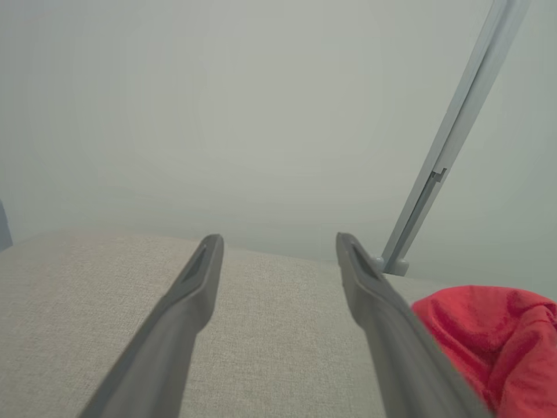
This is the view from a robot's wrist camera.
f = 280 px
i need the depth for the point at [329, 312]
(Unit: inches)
13.0 inches
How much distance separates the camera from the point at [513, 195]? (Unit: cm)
67.6 centimeters
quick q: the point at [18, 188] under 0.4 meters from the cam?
no
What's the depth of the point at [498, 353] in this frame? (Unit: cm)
22.9 centimeters
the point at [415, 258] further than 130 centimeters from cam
no
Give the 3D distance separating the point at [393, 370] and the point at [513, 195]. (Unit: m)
0.830 meters
